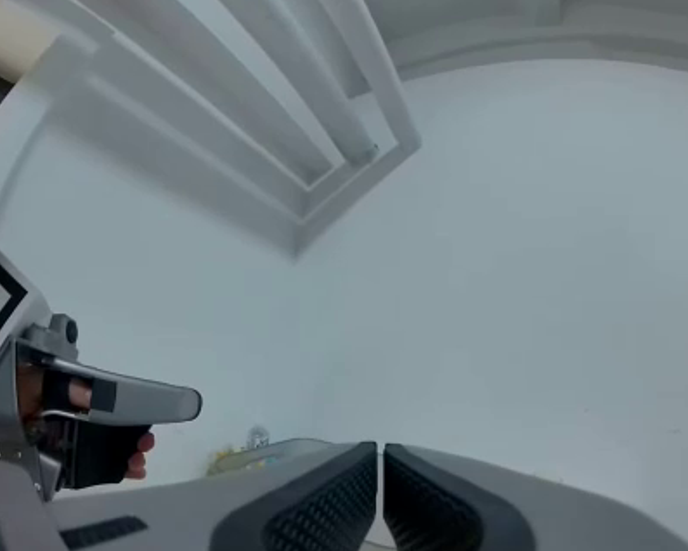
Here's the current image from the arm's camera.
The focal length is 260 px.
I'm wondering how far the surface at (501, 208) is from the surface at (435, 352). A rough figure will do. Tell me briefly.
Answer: About 490 mm, straight-line.
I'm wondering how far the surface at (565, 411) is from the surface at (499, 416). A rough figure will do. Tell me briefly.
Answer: About 176 mm, straight-line.
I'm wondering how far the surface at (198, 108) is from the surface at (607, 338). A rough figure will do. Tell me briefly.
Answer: About 1368 mm, straight-line.
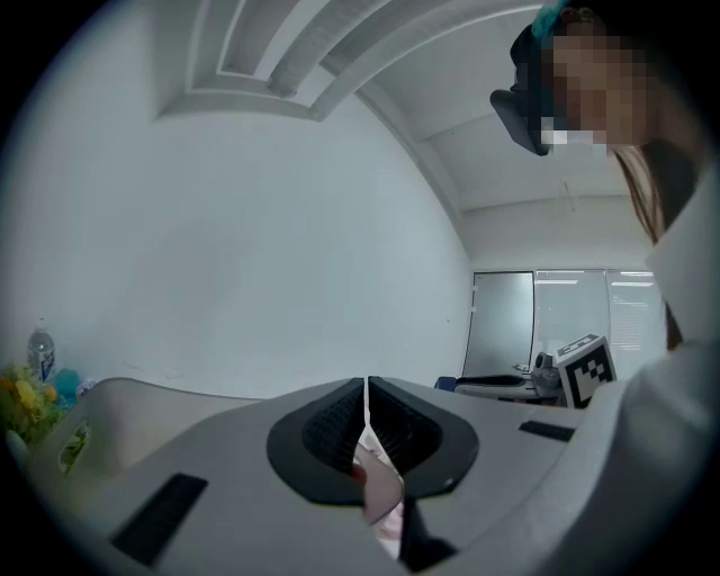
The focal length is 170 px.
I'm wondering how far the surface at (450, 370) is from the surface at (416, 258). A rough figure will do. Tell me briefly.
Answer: About 1514 mm, straight-line.
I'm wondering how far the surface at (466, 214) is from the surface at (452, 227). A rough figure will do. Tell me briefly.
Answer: About 1211 mm, straight-line.
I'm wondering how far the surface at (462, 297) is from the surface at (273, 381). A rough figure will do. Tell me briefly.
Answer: About 2237 mm, straight-line.
